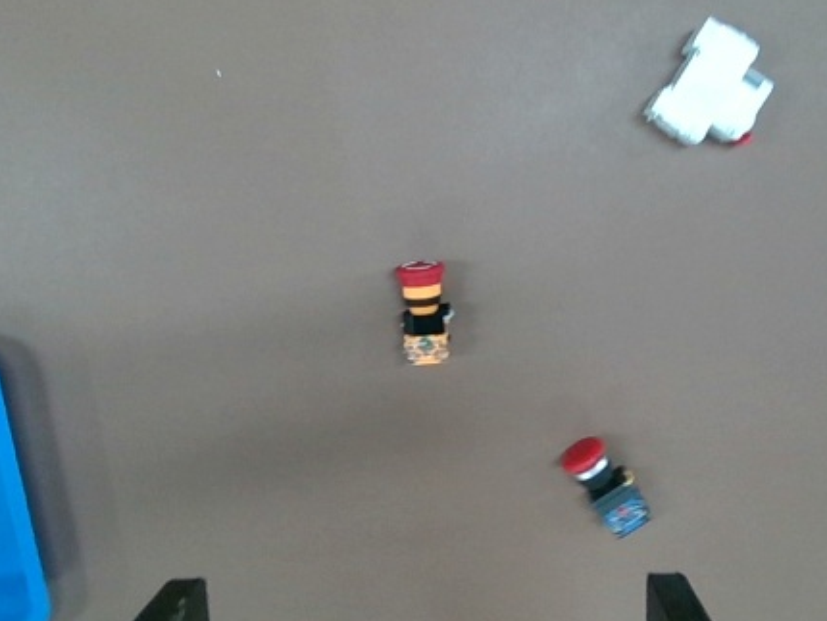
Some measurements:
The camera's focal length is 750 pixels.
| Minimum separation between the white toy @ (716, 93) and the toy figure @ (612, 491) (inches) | 9.3 |
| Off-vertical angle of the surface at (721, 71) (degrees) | 89 |
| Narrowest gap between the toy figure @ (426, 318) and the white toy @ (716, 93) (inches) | 7.2 |
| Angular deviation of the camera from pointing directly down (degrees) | 12 |
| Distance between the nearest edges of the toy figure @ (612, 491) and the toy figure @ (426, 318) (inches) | 4.9 |
